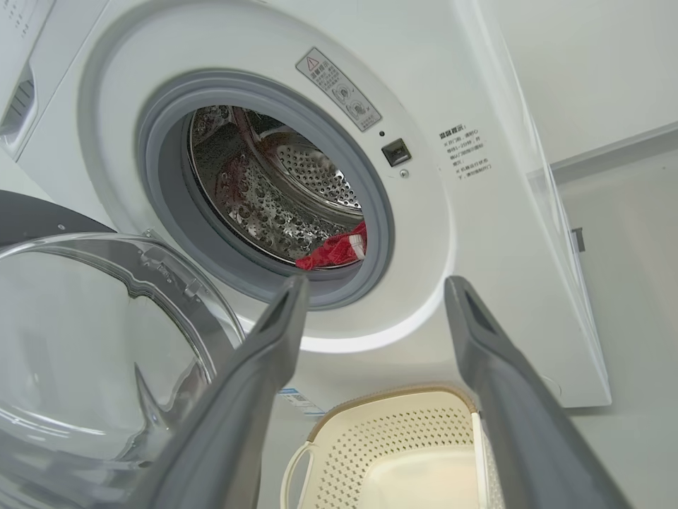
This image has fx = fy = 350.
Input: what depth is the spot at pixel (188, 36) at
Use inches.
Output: 12.6
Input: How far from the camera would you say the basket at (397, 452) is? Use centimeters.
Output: 56.9
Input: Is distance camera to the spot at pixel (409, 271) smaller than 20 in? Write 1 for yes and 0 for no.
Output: 1
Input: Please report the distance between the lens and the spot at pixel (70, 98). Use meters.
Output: 0.369
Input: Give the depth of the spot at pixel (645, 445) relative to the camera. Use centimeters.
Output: 38.2
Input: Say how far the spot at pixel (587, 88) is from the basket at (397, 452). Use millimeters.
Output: 834
